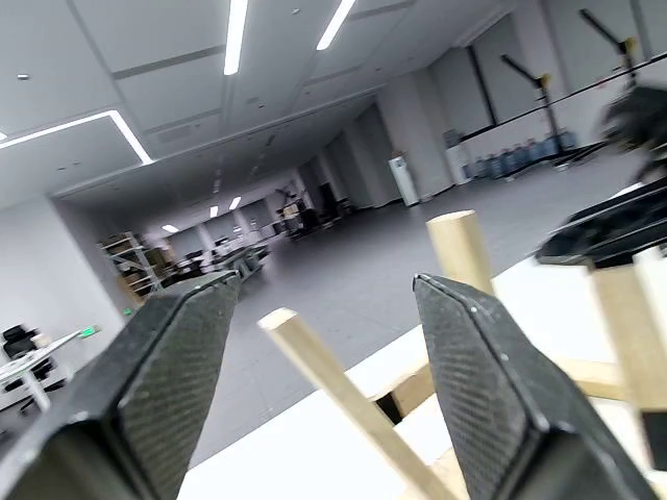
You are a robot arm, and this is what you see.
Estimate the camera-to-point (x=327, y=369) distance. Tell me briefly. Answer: It's about 20 centimeters away.
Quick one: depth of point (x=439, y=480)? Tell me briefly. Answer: Maybe 23 centimeters.
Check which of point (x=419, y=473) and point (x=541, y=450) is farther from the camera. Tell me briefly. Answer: The more distant is point (x=419, y=473).
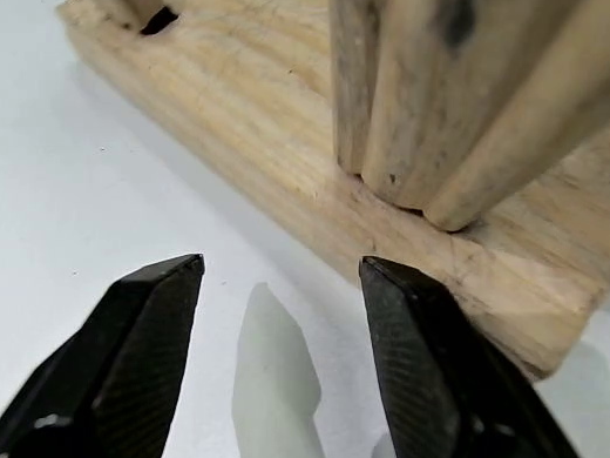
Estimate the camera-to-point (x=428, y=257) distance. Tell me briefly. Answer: It's about 10 centimeters away.
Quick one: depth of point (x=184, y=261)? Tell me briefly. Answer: Maybe 9 centimeters.
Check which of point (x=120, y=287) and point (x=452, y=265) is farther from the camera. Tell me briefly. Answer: The more distant is point (x=452, y=265).
